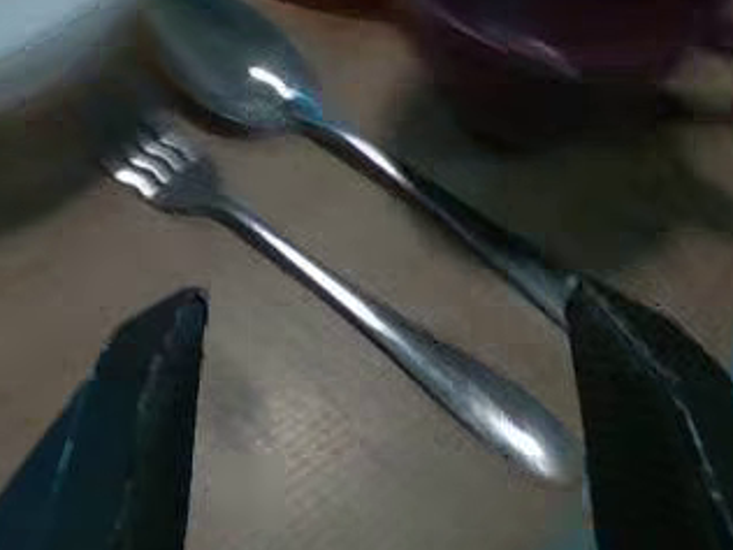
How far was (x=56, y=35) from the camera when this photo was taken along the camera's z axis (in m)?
0.253

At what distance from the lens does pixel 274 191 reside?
279 mm

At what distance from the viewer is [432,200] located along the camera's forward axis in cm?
28.2

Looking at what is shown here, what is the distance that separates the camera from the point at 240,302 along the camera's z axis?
0.854 feet

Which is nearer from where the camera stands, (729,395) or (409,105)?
(729,395)

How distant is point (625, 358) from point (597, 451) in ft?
0.048

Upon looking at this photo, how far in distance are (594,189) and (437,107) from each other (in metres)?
0.056

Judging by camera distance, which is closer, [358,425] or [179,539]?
[179,539]

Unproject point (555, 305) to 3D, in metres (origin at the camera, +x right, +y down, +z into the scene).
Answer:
(0.052, 0.008, 0.268)

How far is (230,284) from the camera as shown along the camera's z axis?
0.263 m

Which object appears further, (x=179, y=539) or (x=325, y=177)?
(x=325, y=177)

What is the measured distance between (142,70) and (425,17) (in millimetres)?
106

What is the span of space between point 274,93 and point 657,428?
22.7cm

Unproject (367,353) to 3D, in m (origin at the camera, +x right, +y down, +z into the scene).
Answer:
(0.000, 0.021, 0.256)

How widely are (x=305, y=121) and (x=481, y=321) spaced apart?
0.083 m

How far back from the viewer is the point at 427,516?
0.769ft

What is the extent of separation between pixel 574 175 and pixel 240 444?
132 millimetres

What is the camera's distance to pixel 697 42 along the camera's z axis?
245 millimetres

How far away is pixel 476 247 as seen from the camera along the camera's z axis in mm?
276

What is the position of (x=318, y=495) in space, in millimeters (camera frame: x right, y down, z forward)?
(-12, 53, 234)

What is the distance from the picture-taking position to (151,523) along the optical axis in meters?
0.079
